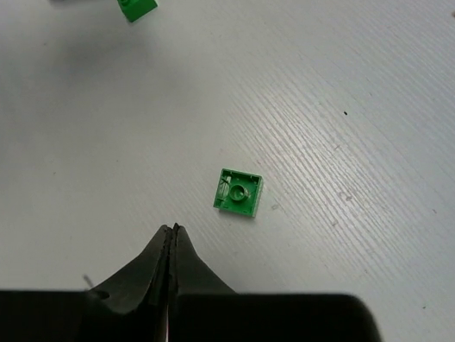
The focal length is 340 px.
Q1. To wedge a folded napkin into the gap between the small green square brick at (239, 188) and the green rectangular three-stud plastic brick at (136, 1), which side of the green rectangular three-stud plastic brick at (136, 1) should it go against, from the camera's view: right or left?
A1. Right

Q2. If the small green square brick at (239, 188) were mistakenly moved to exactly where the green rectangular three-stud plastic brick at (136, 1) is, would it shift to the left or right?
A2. Left

